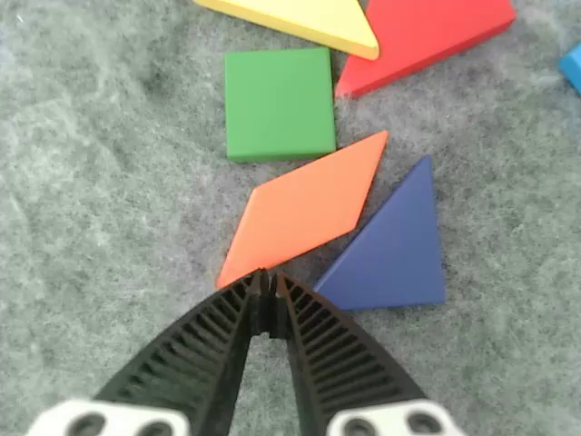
- What's the minimum gripper opening that fits around the green square (inches)?
- 1.4 in.
